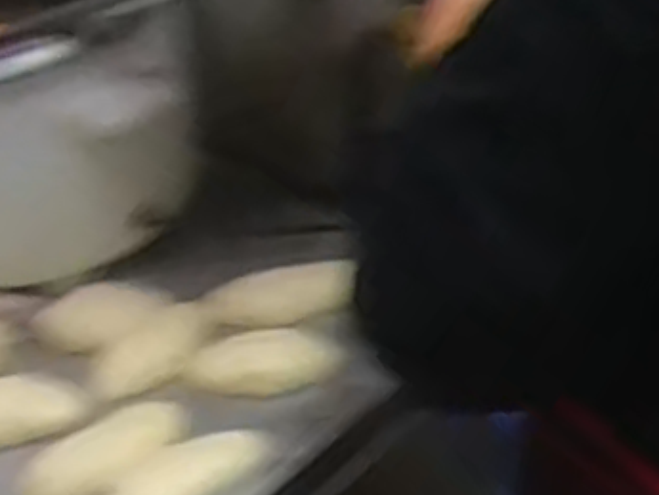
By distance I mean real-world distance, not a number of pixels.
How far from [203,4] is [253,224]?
9.47 inches

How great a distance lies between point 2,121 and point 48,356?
0.660 feet

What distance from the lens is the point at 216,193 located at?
1.113 meters

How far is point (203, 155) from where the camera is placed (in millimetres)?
1086

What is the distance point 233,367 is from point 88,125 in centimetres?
23.6

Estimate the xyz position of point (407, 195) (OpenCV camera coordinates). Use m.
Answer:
(0.035, -0.022, 0.523)

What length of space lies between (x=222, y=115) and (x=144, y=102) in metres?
0.077

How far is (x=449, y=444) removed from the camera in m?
1.020

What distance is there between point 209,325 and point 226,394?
8.1cm

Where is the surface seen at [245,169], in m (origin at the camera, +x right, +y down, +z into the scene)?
(-0.076, -0.071, 1.106)

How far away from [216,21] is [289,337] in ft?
0.868

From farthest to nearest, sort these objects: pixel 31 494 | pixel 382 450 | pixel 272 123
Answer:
pixel 272 123, pixel 382 450, pixel 31 494

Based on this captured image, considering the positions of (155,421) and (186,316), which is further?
(186,316)

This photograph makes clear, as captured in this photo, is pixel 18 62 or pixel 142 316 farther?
pixel 142 316

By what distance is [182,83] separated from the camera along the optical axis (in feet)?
3.367

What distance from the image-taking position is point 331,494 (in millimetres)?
946

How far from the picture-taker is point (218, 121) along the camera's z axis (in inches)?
42.01

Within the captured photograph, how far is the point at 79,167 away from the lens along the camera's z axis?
103.8 centimetres

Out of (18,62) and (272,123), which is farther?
(272,123)

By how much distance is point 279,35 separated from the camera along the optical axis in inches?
40.59

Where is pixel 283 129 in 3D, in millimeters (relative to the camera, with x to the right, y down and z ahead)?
(-40, -106, 1087)

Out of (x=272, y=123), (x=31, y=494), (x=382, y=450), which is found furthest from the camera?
(x=272, y=123)

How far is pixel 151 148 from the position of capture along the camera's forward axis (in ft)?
3.464
